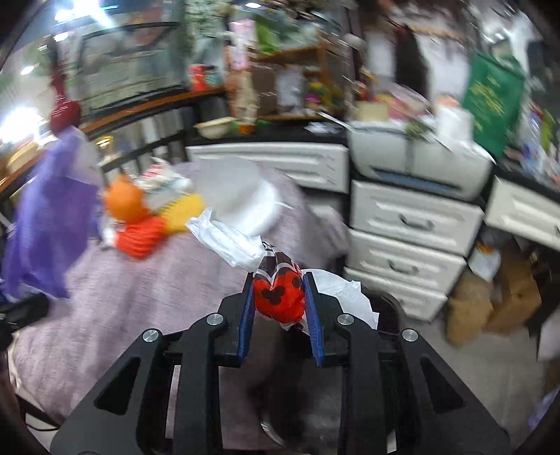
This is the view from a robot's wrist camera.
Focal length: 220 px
How far is point (131,231) from where the picture was taken? Answer: It's 258 millimetres away.
What's the z-distance of point (456,175) from the camera? Answer: 402 millimetres, roughly.
nearer the camera? point (263,203) or point (437,227) Answer: Point (263,203) sits closer.
camera-to-point (418,140) minus camera-to-point (180,245)? Answer: Roughly 134 millimetres.
Need depth of point (381,111) from the camera. Answer: The camera is 514 millimetres from point (381,111).
